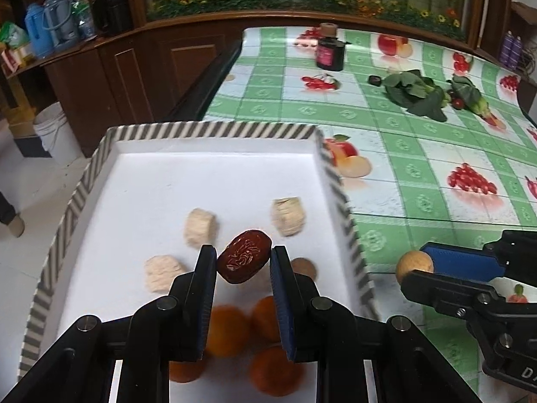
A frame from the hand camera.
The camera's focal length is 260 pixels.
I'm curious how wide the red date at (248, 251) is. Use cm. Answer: 1.8 centimeters
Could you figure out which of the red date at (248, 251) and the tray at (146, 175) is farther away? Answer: the tray
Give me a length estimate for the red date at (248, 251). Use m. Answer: 0.028 meters
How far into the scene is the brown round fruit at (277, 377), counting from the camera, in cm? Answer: 11.9 centimeters
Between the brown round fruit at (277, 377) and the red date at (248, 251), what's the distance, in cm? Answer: 7.7 centimeters
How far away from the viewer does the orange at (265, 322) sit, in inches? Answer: 5.6 inches
